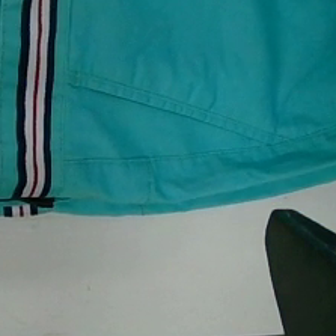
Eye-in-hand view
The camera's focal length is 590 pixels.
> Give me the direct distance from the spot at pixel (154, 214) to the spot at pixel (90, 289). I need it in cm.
6.3 cm
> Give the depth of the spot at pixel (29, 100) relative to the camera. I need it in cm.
28.9 cm
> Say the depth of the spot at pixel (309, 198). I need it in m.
0.427 m
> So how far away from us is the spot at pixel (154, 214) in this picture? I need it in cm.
36.4 cm
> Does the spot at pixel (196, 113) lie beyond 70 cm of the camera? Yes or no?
no
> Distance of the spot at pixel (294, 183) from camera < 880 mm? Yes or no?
yes
